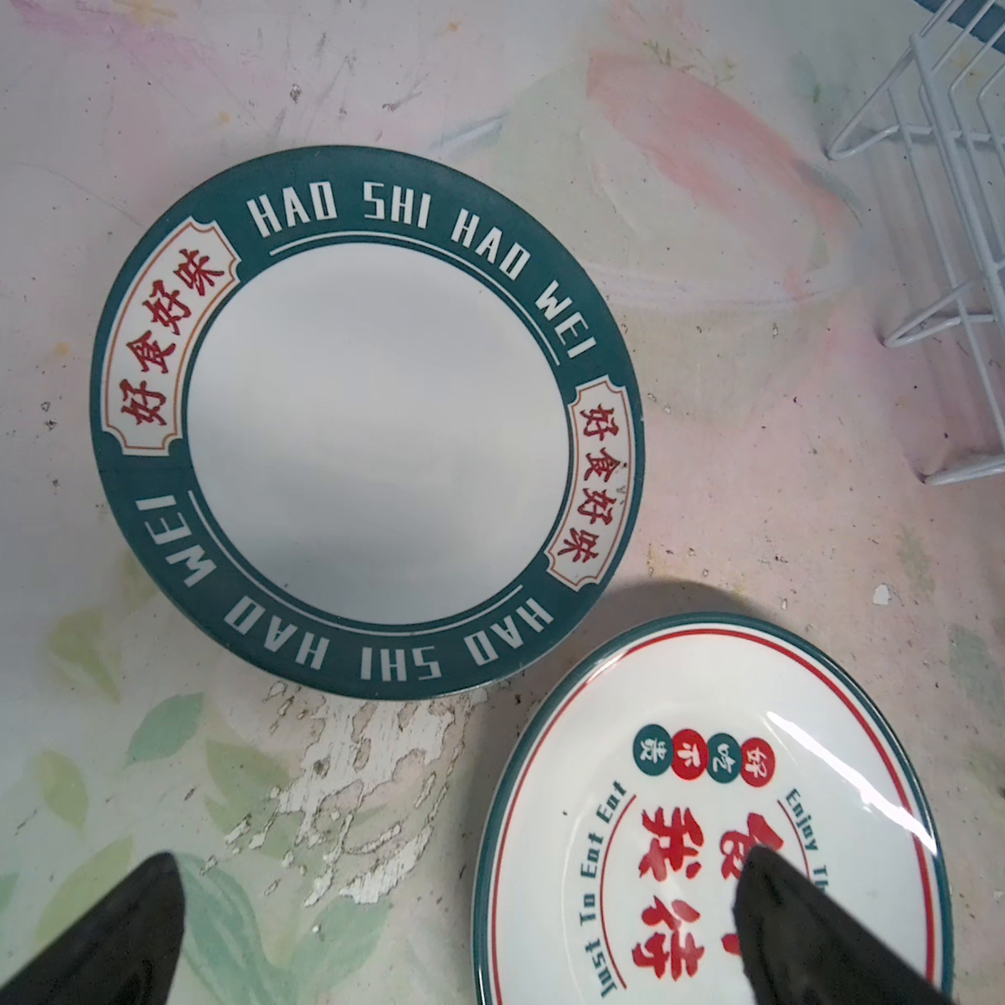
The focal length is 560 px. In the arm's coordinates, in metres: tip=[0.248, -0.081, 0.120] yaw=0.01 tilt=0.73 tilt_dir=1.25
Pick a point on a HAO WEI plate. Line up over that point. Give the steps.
HAO WEI plate: at (368, 430)
Spot straight below the gripper: (357, 775)
Error right in the picture ~ -0.003 m
Error up in the picture ~ 0.112 m
Picture right, in the arm's axes = (cos(yaw), sin(yaw)) = (cos(0.01), sin(0.01)) = (1.000, 0.010)
Picture up, in the arm's axes = (-sin(yaw), cos(yaw)) = (-0.010, 1.000)
Move = error right * picture right + error up * picture up = -0.003 * (1.000, 0.010) + 0.112 * (-0.010, 1.000) = (-0.004, 0.112) m
Goal = tip + move = (0.248, -0.081) + (-0.004, 0.112) = (0.244, 0.031) m
Length of the move = sqrt((-0.004)**2 + 0.112**2) = 0.112 m
Already lined up (within 0.02 m)? 0.112 >= 0.02, so no
